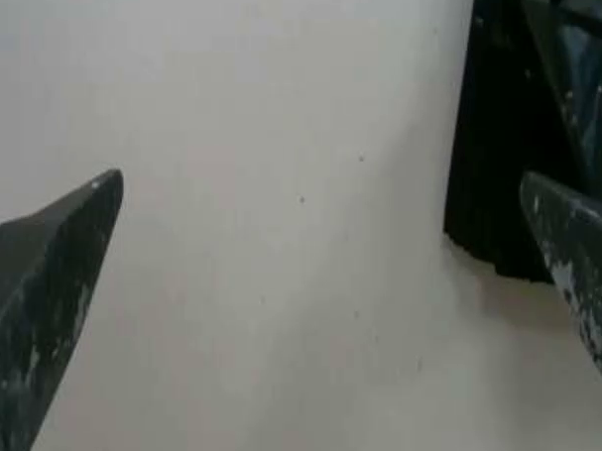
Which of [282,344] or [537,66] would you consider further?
[282,344]

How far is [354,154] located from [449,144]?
0.099 meters

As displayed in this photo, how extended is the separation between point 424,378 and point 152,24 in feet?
1.397

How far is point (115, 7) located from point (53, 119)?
0.413 ft

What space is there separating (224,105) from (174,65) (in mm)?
65

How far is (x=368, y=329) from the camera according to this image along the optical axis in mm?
557

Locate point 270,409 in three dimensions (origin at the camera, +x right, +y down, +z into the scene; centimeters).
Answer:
(-3.8, 16.5, 58.9)

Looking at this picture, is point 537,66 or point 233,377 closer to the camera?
point 537,66

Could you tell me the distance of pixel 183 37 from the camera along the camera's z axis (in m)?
0.517

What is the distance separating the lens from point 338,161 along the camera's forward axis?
52.5cm

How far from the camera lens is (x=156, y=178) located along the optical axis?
55.0 cm

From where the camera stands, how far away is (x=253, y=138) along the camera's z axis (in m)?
0.530

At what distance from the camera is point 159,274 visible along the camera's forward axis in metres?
0.572

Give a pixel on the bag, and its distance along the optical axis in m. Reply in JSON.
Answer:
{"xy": [601, 76], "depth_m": 0.406}

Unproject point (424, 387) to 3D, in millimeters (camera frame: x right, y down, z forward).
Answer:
(140, 137, 562)

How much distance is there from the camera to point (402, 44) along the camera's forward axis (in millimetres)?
497

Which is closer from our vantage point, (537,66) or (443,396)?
(537,66)

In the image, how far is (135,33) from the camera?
1.709 ft
